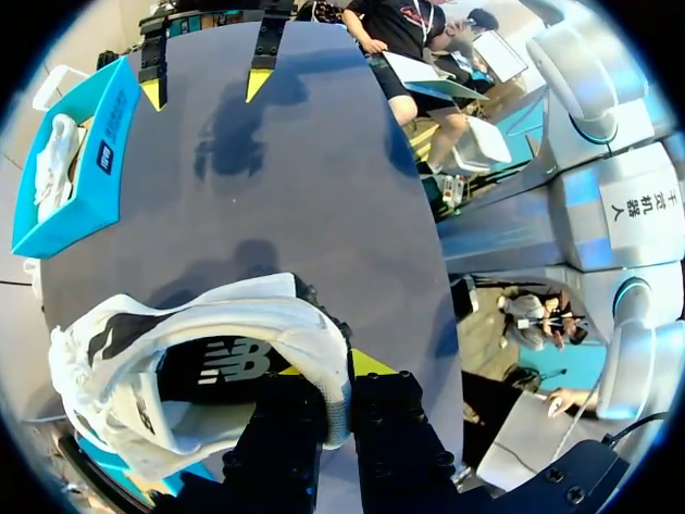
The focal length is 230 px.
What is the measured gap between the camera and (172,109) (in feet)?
1.039

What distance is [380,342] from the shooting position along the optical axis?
41.1cm

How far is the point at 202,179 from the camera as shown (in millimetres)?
336

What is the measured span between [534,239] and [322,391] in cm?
66.9

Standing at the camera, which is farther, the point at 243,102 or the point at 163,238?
the point at 243,102

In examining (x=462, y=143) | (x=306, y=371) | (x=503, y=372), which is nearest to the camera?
(x=306, y=371)

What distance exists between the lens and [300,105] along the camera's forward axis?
41.8cm

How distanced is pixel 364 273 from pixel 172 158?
17.09 inches

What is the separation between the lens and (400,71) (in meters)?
0.770

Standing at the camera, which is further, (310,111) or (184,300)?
(310,111)

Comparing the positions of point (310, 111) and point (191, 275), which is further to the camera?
point (310, 111)

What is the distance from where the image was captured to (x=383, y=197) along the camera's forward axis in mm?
452

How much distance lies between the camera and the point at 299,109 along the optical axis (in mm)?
416

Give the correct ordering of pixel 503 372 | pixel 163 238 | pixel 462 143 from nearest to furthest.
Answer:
pixel 163 238
pixel 462 143
pixel 503 372

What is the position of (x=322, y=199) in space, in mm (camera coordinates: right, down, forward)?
(-36, -105, 407)

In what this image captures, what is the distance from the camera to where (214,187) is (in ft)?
1.126

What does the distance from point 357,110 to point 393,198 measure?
236mm

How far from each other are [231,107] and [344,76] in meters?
0.307

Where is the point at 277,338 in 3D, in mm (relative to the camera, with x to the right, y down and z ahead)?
(-26, 32, 85)

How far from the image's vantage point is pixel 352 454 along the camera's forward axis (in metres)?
0.360

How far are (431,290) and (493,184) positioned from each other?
3.674 feet

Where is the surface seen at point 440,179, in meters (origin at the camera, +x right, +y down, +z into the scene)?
(0.526, -0.415, 1.104)

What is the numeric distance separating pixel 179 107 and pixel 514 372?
294.7cm
